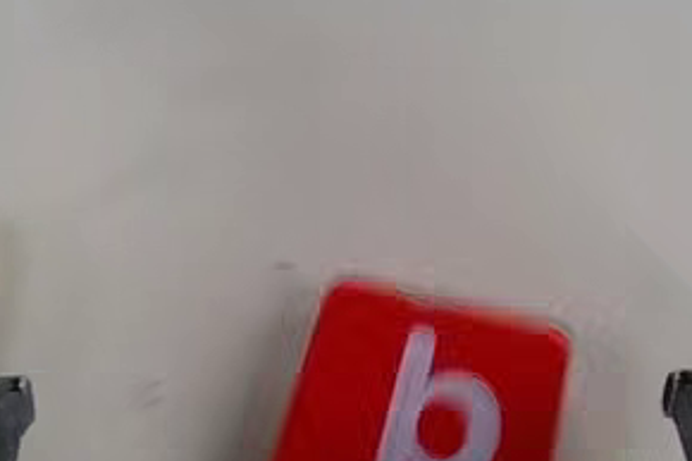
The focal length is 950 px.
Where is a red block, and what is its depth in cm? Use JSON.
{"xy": [418, 440], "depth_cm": 12.1}
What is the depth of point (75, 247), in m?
0.145
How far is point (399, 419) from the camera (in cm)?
12.2
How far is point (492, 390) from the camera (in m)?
0.124
